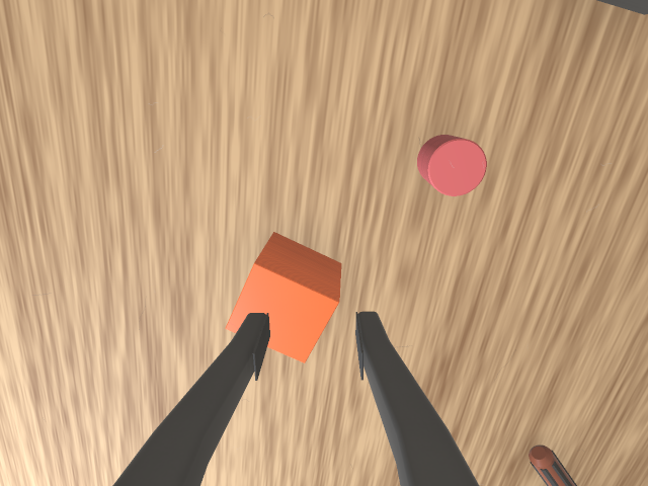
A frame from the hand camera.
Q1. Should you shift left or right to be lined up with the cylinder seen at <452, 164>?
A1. right

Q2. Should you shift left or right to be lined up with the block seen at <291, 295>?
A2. left

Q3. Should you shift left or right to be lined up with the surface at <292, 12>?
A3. left

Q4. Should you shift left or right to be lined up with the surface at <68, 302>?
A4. left

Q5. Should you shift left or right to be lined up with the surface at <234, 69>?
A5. left

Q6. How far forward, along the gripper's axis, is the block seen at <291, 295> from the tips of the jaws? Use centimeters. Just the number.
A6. 0.9

